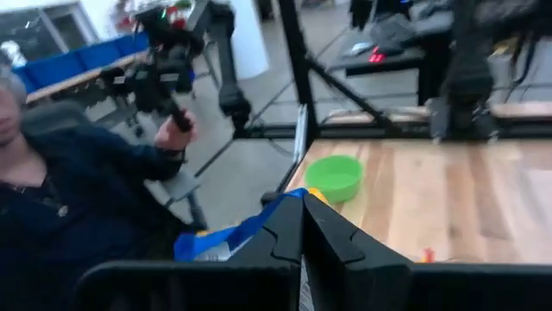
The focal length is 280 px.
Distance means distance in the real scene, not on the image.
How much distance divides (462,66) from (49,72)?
2.95 metres

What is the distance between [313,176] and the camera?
61.2cm

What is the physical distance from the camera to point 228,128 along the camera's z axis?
3.58 metres

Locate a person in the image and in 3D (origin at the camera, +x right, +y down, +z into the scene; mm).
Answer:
(60, 199), at (-539, 105, 696)

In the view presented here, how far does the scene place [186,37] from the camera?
62.8 centimetres

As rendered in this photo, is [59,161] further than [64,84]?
No

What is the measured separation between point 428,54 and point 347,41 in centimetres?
49.6

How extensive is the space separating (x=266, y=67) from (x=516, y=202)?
4.27 metres

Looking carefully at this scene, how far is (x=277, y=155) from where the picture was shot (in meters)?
2.69

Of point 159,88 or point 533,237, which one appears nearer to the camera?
point 533,237

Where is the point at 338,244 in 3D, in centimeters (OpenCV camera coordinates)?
(1.5, 2.0, 6.5)

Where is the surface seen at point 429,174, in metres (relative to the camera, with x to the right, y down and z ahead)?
(0.313, 0.035, 0.572)

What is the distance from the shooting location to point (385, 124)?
706 millimetres

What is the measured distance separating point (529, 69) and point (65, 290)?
6.299 feet

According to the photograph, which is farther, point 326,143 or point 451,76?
point 326,143

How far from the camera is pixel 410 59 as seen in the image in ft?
3.35

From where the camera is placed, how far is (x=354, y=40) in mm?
1397

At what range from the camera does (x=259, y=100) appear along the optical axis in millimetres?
3652
